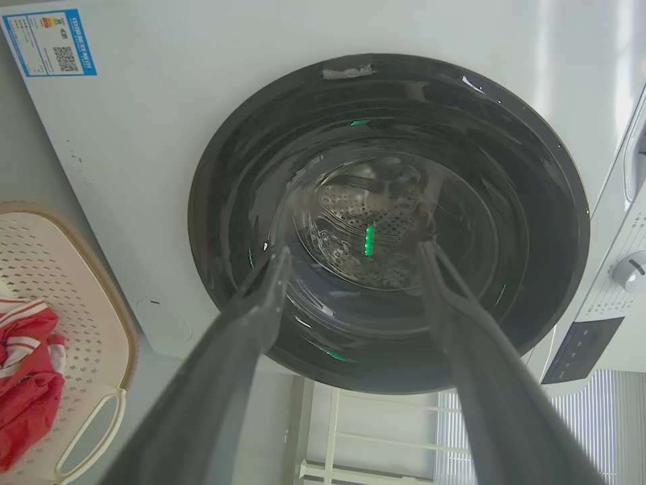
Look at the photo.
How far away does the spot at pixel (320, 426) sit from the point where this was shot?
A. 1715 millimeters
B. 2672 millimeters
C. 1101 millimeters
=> A.
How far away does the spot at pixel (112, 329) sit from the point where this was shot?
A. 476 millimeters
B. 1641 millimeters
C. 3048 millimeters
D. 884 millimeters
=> A.
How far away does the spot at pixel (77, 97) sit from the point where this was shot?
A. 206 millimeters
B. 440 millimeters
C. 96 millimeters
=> B.
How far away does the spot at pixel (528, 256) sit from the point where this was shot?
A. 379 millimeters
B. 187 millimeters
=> A.
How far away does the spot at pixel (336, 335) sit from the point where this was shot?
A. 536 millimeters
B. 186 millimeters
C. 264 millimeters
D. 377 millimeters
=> A.
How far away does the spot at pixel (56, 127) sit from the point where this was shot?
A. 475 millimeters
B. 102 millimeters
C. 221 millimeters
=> A.
